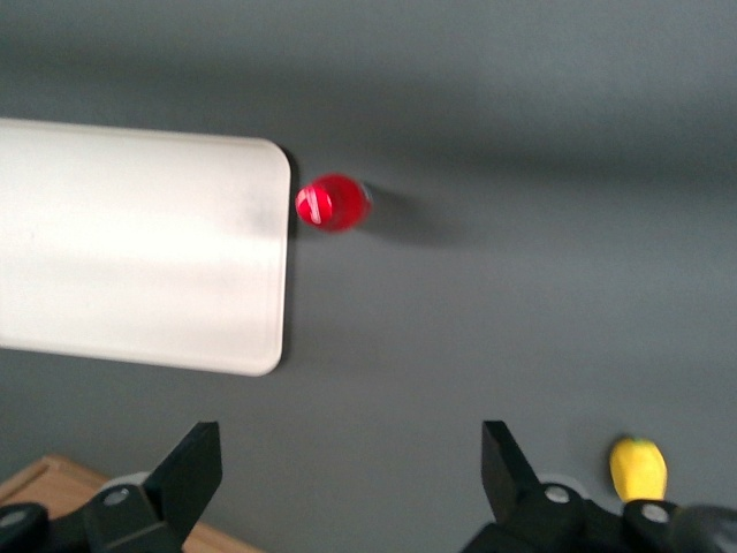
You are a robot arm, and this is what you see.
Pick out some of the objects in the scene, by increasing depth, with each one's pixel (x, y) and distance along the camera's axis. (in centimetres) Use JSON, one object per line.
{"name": "red bottle", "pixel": [332, 202], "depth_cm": 32.1}
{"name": "yellow lemon", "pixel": [638, 468], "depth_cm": 49.2}
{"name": "white rectangular tray", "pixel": [129, 245], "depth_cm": 50.7}
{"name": "brown wooden board", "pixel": [54, 482], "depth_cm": 53.5}

